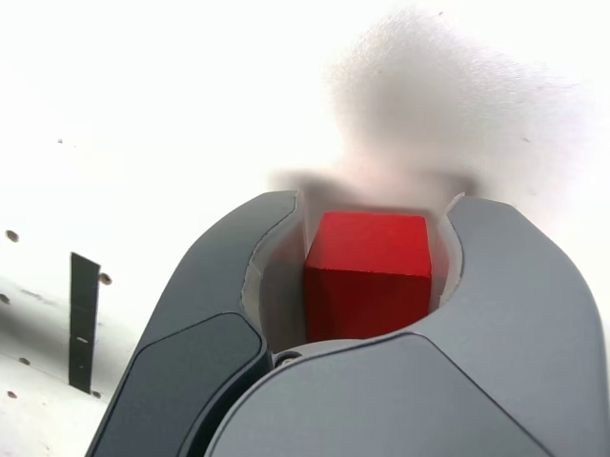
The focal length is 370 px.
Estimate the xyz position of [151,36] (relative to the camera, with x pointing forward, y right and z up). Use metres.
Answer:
(0.151, -0.062, 0.079)

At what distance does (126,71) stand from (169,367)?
14.2cm

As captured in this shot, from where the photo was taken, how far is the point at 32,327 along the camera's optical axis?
27.6cm

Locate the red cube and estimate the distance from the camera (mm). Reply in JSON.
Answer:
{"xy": [367, 271], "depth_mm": 119}

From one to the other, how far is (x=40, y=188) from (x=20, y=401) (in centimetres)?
25.2

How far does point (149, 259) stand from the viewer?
21.3cm

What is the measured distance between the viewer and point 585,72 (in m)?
0.12

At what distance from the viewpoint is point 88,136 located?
0.595 feet

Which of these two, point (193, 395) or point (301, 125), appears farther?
point (301, 125)

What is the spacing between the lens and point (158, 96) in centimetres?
16.3

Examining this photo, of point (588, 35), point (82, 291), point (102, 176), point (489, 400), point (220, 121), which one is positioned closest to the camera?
point (489, 400)

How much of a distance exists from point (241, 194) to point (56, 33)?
10.5 centimetres

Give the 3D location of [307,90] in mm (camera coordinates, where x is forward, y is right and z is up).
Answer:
(147, 2, 55)

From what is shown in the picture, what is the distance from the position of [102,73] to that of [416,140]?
13.9 cm

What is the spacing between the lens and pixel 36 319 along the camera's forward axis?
0.27 meters

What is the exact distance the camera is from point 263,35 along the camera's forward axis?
14.1 cm

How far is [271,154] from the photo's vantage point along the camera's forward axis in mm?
164

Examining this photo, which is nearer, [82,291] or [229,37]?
[229,37]
